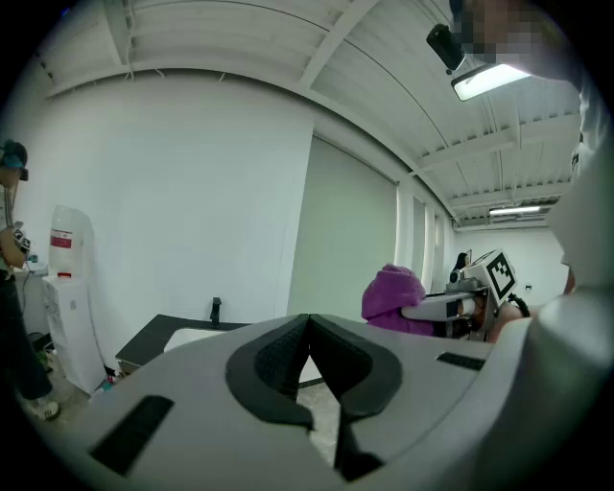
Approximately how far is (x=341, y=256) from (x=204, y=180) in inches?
52.58

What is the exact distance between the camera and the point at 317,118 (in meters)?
1.229

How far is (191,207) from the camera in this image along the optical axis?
0.780 meters

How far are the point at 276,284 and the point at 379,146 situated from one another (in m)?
2.087

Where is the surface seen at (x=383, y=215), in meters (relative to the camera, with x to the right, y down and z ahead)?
(1.016, -0.407, 1.799)

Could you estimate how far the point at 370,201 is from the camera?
169.6 cm

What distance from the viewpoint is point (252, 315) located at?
92.7cm

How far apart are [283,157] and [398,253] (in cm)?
190.3

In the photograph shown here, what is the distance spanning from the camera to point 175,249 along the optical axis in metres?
0.732

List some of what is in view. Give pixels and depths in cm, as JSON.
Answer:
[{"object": "faucet", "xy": [216, 310], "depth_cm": 75.3}, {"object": "cloth", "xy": [392, 297], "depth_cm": 16.9}]

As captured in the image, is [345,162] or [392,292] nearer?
[392,292]

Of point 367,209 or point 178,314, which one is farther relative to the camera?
point 367,209

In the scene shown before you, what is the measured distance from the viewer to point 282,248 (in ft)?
3.371

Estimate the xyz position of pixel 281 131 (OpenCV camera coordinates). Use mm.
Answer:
(-223, -972, 1039)

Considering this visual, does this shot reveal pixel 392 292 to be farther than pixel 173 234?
No

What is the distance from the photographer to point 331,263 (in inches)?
54.84

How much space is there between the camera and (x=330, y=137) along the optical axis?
1.446 meters

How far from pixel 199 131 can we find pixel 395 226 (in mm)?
2479
